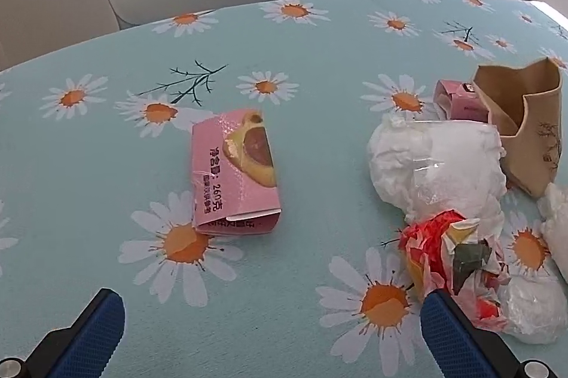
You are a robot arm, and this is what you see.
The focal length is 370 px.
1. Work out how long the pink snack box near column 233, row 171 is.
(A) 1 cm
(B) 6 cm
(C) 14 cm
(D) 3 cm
(B)
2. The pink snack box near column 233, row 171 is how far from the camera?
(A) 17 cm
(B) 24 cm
(A)
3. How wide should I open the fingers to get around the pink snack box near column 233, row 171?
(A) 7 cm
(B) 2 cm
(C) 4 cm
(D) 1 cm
(C)
